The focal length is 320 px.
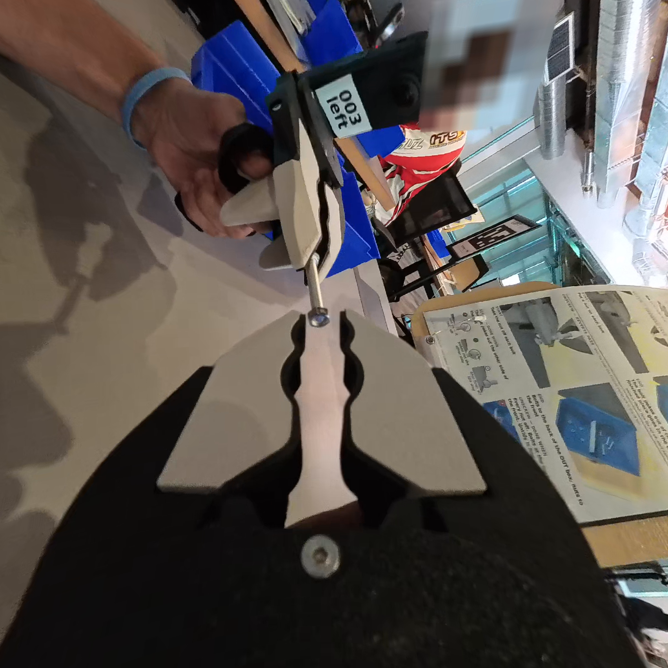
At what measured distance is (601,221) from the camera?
474.8 centimetres

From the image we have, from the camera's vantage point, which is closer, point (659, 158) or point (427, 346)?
point (427, 346)

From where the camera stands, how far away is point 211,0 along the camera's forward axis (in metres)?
0.606

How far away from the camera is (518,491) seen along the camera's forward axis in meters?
0.063

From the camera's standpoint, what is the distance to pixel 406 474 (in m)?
0.066

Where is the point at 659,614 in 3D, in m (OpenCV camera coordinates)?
(3.148, 2.719, 3.124)

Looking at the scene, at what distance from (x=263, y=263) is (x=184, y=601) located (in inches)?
7.85

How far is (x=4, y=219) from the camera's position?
18.7cm

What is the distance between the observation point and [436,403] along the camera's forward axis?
8.3 cm

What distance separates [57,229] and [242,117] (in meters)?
0.147

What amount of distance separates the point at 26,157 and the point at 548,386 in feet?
1.813

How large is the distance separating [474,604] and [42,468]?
0.679 feet

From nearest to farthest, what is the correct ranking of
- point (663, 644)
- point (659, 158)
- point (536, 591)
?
1. point (536, 591)
2. point (659, 158)
3. point (663, 644)

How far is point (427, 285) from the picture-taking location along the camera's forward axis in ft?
9.688

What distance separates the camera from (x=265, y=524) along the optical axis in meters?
0.252

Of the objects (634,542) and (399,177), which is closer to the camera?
(634,542)

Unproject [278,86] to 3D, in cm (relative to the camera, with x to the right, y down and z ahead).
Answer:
(-3.2, -14.4, 18.5)
